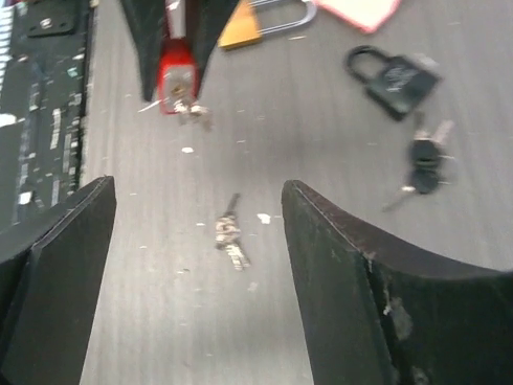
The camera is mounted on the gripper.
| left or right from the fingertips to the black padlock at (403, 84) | Right. |
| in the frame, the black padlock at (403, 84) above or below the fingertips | Above. |
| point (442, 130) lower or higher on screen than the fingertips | Higher. |
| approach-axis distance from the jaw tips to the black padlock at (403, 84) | 9 inches. |
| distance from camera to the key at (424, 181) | 15 inches. |
